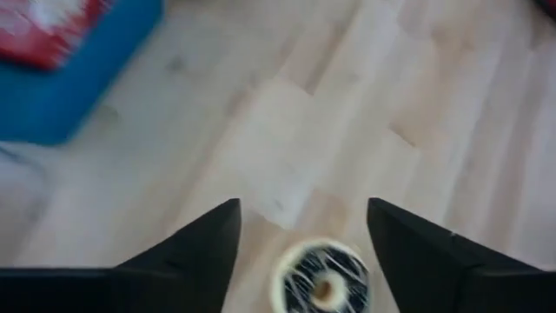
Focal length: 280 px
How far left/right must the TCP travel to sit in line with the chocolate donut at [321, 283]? 0.022 meters right
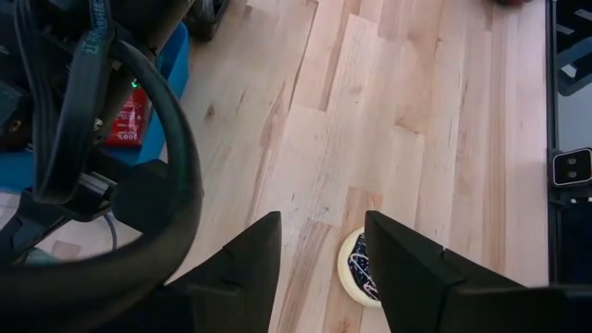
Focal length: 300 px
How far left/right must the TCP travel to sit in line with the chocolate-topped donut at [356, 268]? 0.046 meters right
